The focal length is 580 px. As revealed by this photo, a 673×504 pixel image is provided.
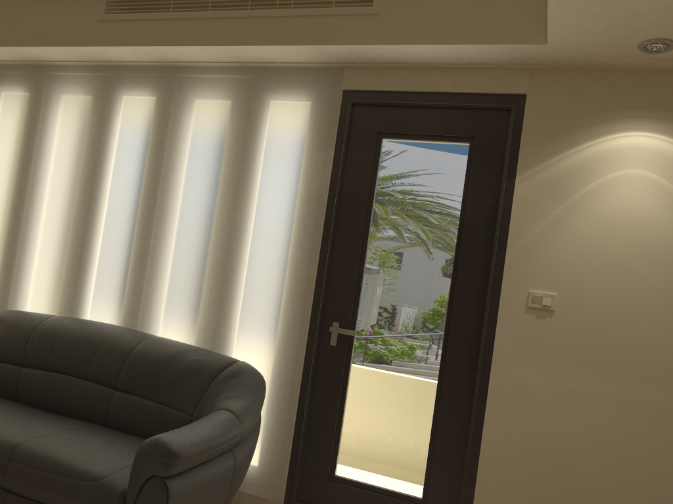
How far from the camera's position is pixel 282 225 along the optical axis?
3.38 metres

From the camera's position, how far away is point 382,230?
3.26m

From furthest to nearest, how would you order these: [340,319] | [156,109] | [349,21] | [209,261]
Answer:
[156,109] → [209,261] → [340,319] → [349,21]

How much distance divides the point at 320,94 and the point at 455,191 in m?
0.97

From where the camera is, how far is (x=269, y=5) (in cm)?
346

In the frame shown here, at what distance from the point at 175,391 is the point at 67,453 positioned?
61cm

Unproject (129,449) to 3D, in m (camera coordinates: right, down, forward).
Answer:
(-0.97, 0.93, 2.73)

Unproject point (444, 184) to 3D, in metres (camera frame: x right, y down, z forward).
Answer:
(0.59, -0.37, 3.16)

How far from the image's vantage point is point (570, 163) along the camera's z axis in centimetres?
290

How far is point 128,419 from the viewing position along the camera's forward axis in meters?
3.08

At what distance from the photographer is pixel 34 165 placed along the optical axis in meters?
4.07

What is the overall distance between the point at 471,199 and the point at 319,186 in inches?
33.6

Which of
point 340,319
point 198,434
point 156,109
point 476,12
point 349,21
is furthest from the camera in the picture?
point 156,109

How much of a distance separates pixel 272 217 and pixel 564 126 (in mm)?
1652

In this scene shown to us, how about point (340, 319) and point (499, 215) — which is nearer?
point (499, 215)

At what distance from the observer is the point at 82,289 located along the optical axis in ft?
12.6

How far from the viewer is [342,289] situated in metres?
3.27

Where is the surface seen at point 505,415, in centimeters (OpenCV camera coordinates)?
(84, 81, 290)

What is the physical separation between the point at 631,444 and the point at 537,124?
5.26 ft

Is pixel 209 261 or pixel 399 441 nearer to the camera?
pixel 399 441

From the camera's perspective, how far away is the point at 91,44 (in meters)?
3.62

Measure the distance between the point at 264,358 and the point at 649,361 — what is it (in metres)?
1.97

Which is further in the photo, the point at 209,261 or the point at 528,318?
the point at 209,261
